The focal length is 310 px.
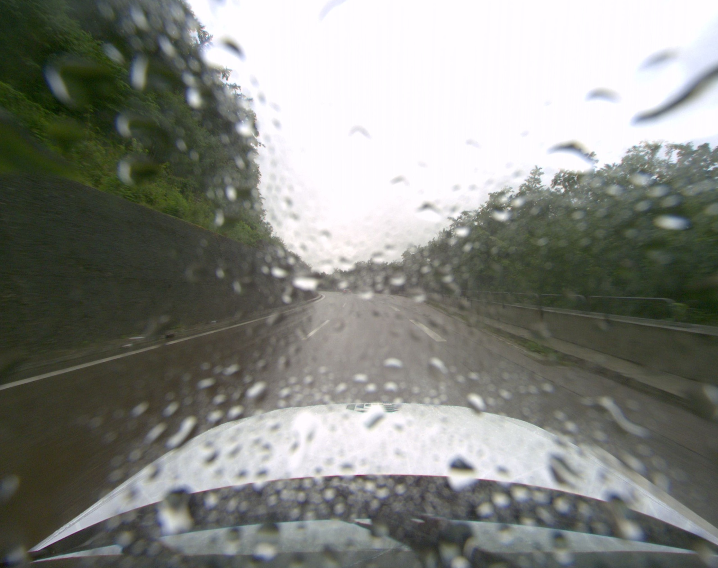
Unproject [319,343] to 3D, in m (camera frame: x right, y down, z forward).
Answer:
(-1.06, 1.58, 8.40)

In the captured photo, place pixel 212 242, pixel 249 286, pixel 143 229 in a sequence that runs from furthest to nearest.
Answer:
pixel 249 286 > pixel 212 242 > pixel 143 229

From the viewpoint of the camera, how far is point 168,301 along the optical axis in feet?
40.7

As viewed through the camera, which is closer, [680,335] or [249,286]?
[680,335]

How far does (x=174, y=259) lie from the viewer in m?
13.6

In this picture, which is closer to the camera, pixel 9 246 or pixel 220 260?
pixel 9 246

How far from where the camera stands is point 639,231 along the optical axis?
1441 centimetres

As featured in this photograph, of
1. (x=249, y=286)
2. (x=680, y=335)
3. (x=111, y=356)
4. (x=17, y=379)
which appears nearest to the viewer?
(x=680, y=335)

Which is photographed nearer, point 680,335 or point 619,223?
point 680,335

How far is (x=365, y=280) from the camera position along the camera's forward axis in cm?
7389

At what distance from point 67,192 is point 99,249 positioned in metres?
1.76

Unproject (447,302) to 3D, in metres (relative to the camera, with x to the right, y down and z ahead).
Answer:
(6.69, 1.40, 23.33)

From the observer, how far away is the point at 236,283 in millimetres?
19299

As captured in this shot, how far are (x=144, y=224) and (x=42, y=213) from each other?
3993 millimetres

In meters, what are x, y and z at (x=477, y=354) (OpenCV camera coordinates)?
(2.60, 1.53, 6.73)

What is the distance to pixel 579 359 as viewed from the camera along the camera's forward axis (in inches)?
220

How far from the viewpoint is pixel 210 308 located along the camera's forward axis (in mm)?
15281

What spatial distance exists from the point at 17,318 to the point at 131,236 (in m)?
5.04

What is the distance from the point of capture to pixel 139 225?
1207 cm

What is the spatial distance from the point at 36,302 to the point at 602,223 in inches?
913

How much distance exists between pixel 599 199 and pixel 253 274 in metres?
24.6

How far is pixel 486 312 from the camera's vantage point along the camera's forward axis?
44.0 feet

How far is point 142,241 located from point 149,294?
2.12 meters
